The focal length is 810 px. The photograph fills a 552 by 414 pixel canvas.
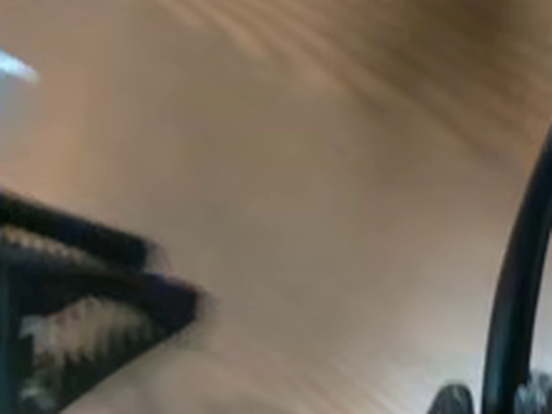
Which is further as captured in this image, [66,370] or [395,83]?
[395,83]

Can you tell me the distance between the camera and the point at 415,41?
473 mm

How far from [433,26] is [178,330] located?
246 mm

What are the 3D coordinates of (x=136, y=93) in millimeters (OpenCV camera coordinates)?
(-96, -82, 617)

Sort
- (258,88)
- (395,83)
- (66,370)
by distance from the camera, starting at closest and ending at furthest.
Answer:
(66,370)
(395,83)
(258,88)

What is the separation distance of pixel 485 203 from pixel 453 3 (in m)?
0.12

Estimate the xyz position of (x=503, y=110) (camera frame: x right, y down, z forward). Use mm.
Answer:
(124, -53, 432)

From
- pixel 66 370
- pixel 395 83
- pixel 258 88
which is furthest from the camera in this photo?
pixel 258 88

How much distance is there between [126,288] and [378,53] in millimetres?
247

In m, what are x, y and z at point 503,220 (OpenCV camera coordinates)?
(0.122, 0.008, 0.426)

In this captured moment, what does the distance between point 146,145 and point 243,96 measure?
0.09 meters

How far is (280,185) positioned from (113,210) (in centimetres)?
14.8

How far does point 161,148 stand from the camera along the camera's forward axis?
596mm

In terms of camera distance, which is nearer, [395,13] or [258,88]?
[395,13]

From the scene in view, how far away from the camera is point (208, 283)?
554 mm

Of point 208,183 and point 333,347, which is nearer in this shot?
point 333,347

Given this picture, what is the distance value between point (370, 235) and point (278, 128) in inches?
3.96

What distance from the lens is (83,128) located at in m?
0.65

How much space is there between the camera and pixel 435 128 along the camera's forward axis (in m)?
0.46

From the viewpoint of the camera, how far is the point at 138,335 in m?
0.31

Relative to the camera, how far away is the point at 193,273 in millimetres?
563

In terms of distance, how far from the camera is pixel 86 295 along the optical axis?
29.2 centimetres

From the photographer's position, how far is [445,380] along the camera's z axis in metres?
0.44
